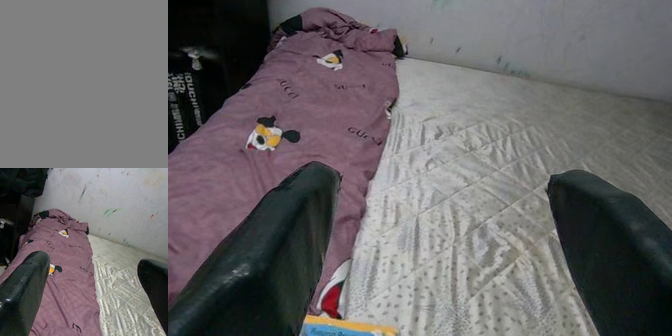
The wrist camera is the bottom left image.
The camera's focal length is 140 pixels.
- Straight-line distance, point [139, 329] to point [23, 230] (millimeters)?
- 1063 mm
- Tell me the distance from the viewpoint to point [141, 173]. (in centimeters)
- Close to 120.5 cm.
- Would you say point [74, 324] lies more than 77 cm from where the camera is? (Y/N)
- N
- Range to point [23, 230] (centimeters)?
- 117.1 cm or so.
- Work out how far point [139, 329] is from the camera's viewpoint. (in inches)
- It's 23.4 in away.
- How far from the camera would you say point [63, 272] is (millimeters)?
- Its depth is about 711 mm.
